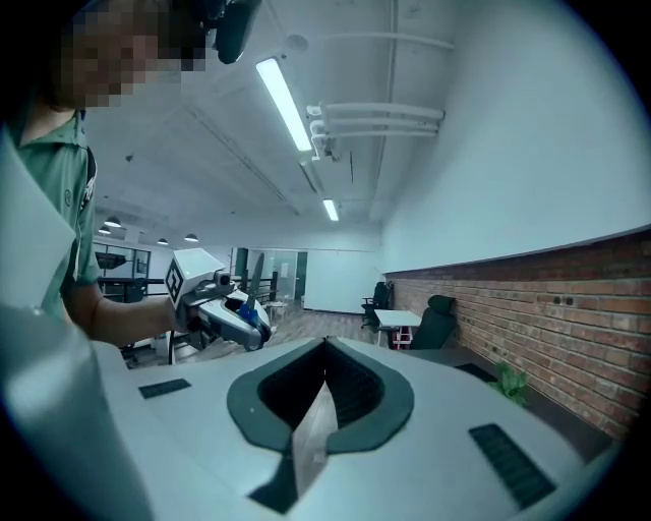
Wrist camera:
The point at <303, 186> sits 335.5 cm from the camera.
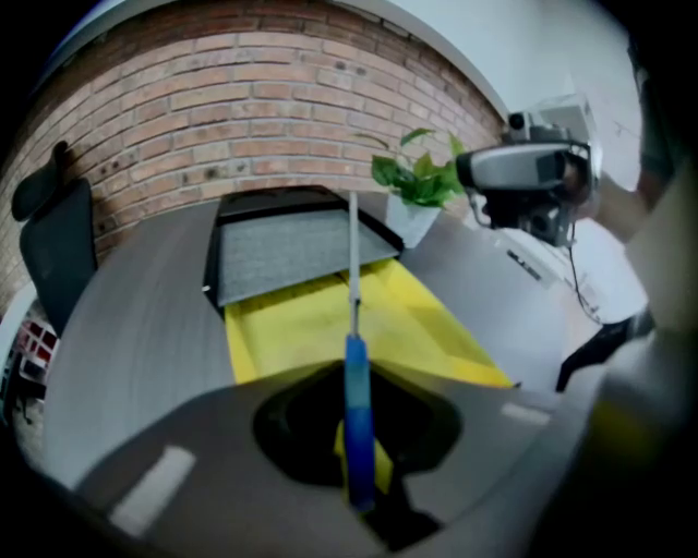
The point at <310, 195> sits 25.8 cm from the camera.
